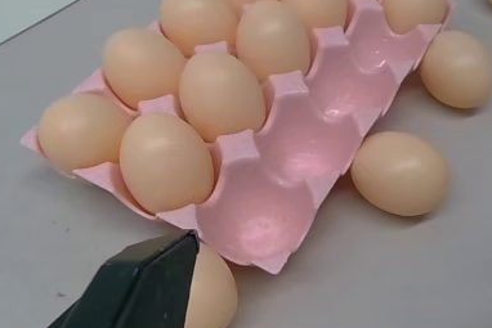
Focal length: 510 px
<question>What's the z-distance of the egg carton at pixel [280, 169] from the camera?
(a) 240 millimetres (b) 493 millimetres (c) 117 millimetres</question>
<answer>(a)</answer>
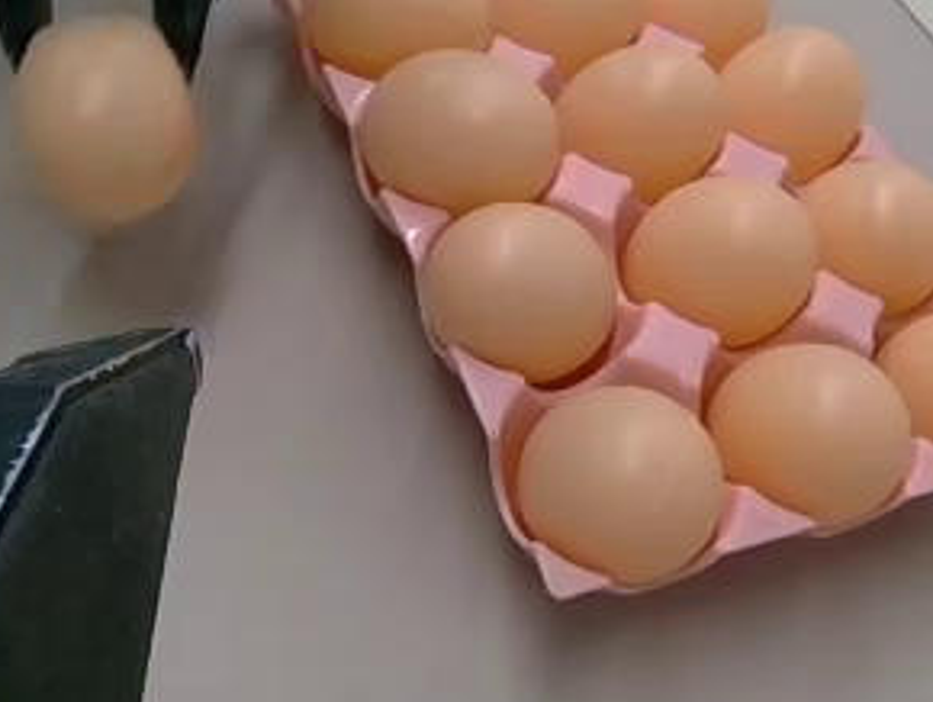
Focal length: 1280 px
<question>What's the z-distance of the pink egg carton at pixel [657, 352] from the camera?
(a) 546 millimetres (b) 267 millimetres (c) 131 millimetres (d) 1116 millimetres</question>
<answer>(b)</answer>
